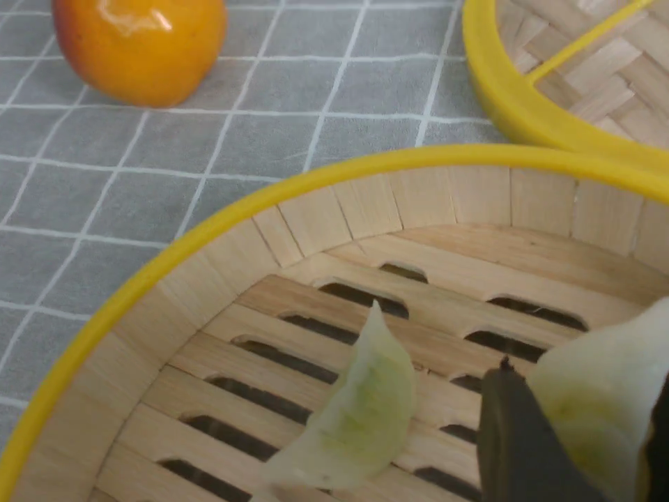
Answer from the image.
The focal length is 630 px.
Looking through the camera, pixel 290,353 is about 21.4 cm away.
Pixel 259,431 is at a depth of 19.7 cm.
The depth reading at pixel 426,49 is 30.1 cm.
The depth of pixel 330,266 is 22.7 cm.
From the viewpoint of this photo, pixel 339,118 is 29.0 cm away.
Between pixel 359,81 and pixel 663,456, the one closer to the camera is pixel 663,456.
